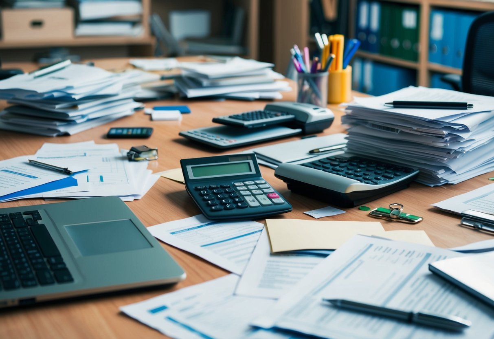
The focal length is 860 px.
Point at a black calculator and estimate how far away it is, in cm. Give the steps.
Pixel: (345, 178)
Edges: (275, 175), (414, 178)
Size in pixels = √((414 - 275)² + (178 - 175)²) = 139 px
Actual size ≈ 18.6 cm
Distance from the camera = focal length · actual size / size in pixels = 860 · 18.6 / 139 = 115.1 cm
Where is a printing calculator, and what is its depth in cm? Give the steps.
Pixel: (231, 188)
Edges: (182, 170), (291, 208)
Size in pixels = √((291 - 182)² + (208 - 170)²) = 115 px
Actual size ≈ 15.1 cm
Distance from the camera = focal length · actual size / size in pixels = 860 · 15.1 / 115 = 112.9 cm
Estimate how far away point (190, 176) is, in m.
1.154
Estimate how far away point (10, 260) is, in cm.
93.5
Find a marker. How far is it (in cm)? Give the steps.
Pixel: (429, 105)
Edges: (384, 104), (472, 106)
Size in pixels = √((472 - 384)² + (106 - 104)²) = 88 px
Actual size ≈ 12.5 cm
Distance from the camera = focal length · actual size / size in pixels = 860 · 12.5 / 88 = 122.2 cm
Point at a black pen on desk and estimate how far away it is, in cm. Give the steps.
Pixel: (405, 315)
Edges: (322, 300), (470, 325)
Size in pixels = √((470 - 322)² + (325 - 300)²) = 150 px
Actual size ≈ 14.9 cm
Distance from the camera = focal length · actual size / size in pixels = 860 · 14.9 / 150 = 85.4 cm
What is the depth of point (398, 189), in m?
1.180
